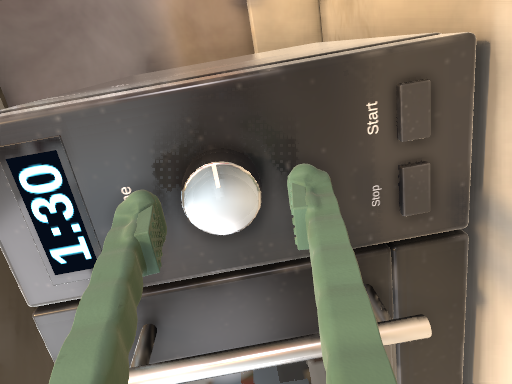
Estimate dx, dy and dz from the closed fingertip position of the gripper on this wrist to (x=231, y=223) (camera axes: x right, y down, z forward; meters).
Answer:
(0.001, 0.010, 0.015)

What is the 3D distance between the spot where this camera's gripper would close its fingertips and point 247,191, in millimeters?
15

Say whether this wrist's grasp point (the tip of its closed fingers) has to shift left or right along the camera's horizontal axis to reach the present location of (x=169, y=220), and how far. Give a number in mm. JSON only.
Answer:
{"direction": "left", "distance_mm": 34}

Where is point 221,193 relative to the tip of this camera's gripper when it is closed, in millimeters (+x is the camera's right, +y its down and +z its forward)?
(-3, -5, 9)

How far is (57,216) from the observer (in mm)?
203

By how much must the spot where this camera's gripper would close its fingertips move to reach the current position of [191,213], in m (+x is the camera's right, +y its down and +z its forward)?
(-0.018, 0.005, 0.012)

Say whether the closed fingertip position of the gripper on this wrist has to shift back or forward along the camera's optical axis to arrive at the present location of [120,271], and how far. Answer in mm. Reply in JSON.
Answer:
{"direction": "back", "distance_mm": 57}

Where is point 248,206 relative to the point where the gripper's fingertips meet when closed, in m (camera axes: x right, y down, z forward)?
(0.010, 0.002, 0.012)

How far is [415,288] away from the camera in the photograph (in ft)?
0.777

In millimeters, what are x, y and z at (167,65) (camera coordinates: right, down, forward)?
(-131, -187, 555)

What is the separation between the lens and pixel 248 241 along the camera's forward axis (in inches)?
8.54

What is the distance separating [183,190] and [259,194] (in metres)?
0.037

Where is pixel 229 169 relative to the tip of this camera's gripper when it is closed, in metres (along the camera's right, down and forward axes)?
(0.001, -0.016, 0.005)

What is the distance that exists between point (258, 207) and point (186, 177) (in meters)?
0.038

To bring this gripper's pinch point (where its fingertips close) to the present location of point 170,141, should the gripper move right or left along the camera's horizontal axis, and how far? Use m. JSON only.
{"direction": "left", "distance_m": 0.030}

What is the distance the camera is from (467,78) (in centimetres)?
19.2

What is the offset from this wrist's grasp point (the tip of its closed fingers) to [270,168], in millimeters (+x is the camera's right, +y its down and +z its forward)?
(21, -18, 29)

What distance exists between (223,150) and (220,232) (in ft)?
0.136

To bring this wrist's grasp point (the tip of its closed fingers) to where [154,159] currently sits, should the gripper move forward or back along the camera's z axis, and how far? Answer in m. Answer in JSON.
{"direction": "forward", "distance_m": 0.023}

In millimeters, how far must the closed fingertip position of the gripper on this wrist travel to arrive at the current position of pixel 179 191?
42
